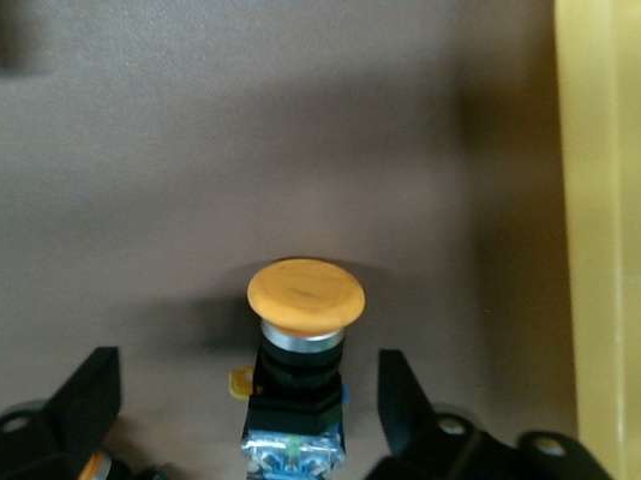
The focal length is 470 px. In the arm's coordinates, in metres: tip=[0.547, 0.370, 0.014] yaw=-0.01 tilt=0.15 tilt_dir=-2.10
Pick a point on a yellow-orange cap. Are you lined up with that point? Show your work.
Yellow-orange cap: pixel (307, 297)
Going straight down, the gripper lands at: (254, 362)
Offset right in the picture ≈ 0.019 m
Offset up in the picture ≈ 0.028 m
Picture right, in the arm's axes = (cos(yaw), sin(yaw)) = (cos(-0.01), sin(-0.01)) = (1.000, -0.010)
Picture up, in the arm's axes = (-sin(yaw), cos(yaw)) = (0.010, 1.000)
Move = offset right × picture right + offset up × picture up = 0.019 × (1.000, -0.010) + 0.028 × (0.010, 1.000) = (0.019, 0.028) m
New position = tip + move = (0.547, 0.370) + (0.019, 0.028) = (0.566, 0.398) m
Distance to move = √(0.019² + 0.028²) = 0.034 m
Lined up (within 0.02 m)? 0.034 ≥ 0.02, so no
